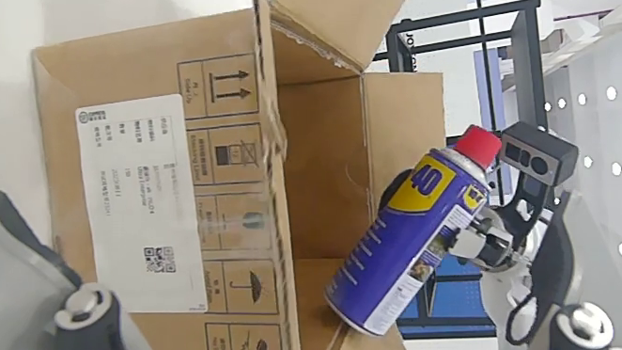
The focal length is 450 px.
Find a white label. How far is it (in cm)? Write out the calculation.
Location: (138, 188)
Edges: (127, 101), (154, 311)
Span in the image = √((154 − 127)² + (311 − 101)²) = 212 px
True span ≈ 12.5 cm
Distance = focal length × true span / span in the image = 450 × 12.5 / 212 = 26.5 cm
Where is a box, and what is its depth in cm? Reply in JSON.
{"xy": [222, 157], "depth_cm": 24.6}
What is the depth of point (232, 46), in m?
0.24
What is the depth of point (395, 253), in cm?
34.1
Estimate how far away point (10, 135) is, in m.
0.26
